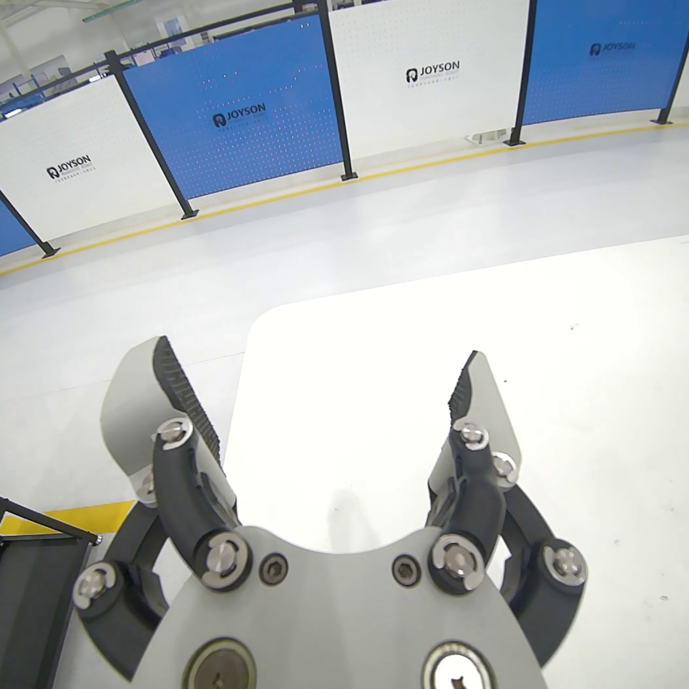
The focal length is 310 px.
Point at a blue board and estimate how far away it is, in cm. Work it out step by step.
Pixel: (235, 111)
Endpoints: (151, 130), (330, 86)
Span in the image = sqrt((330 - 151)^2 + (130 - 86)^2) = 184 px
True span: about 127.7 cm
Distance from the camera = focal length * true span / span in the image = 310 * 127.7 / 184 = 215.1 cm
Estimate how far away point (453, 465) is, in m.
0.09
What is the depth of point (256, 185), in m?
2.51
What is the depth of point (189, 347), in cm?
150.3
